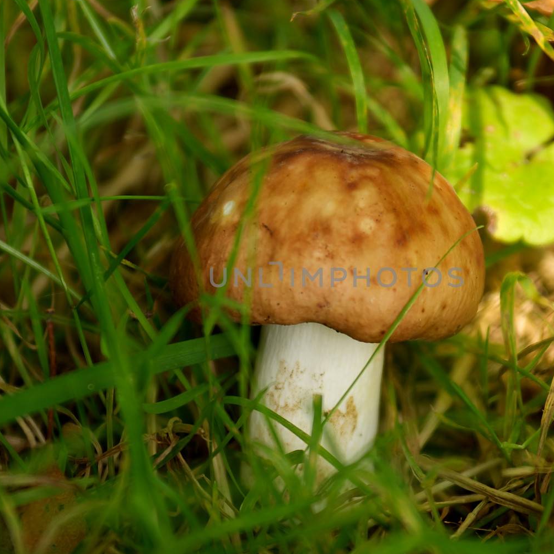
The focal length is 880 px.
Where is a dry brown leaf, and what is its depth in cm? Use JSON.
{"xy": [52, 523], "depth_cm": 17.4}
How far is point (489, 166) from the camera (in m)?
0.248
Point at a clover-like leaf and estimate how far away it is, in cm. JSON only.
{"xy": [524, 170], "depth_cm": 24.9}
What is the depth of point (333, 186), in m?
0.189
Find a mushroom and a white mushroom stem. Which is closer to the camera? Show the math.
Mushroom: at (332, 274), depth ≈ 18.2 cm
White mushroom stem: at (310, 377), depth ≈ 20.8 cm
Compare the depths: 18.2 < 20.8
Closer: mushroom
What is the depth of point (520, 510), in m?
0.194
